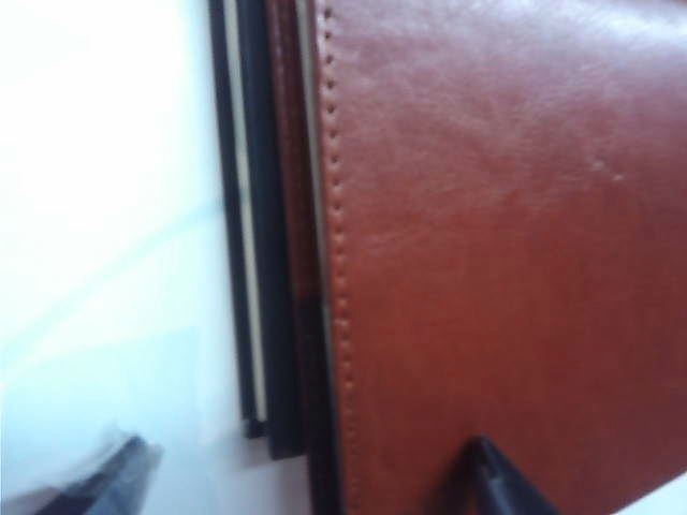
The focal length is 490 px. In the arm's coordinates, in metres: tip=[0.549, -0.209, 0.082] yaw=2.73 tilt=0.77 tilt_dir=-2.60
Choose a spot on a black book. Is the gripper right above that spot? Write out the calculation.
Black book: pixel (277, 322)
Going straight down, the gripper lands at: (284, 440)
Gap right in the picture ≈ -0.004 m
Gap up in the picture ≈ 0.024 m
Picture right, in the arm's axes = (cos(yaw), sin(yaw)) = (cos(2.73), sin(2.73)) = (-0.916, 0.400)
Picture up, in the arm's axes = (-sin(yaw), cos(yaw)) = (-0.400, -0.916)
Move = gap right × picture right + gap up × picture up = -0.004 × (-0.916, 0.400) + 0.024 × (-0.400, -0.916) = (-0.006, -0.024) m
Goal = tip + move = (0.549, -0.209) + (-0.006, -0.024) = (0.543, -0.233) m
Length of the move = √((-0.006)² + (-0.024)²) = 0.025 m
Lined up (within 0.02 m)? 0.025 ≥ 0.02, so no
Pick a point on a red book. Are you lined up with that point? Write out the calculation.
Red book: pixel (503, 237)
Going straight down, the gripper lands at: (284, 440)
Gap right in the picture ≈ 0.038 m
Gap up in the picture ≈ 0.044 m
Picture right, in the arm's axes = (cos(yaw), sin(yaw)) = (cos(2.73), sin(2.73)) = (-0.916, 0.400)
Picture up, in the arm's axes = (-sin(yaw), cos(yaw)) = (-0.400, -0.916)
Move = gap right × picture right + gap up × picture up = 0.038 × (-0.916, 0.400) + 0.044 × (-0.400, -0.916) = (-0.052, -0.025) m
Goal = tip + move = (0.549, -0.209) + (-0.052, -0.025) = (0.497, -0.234) m
Length of the move = √((-0.052)² + (-0.025)²) = 0.058 m
Lined up (within 0.02 m)? 0.058 ≥ 0.02, so no
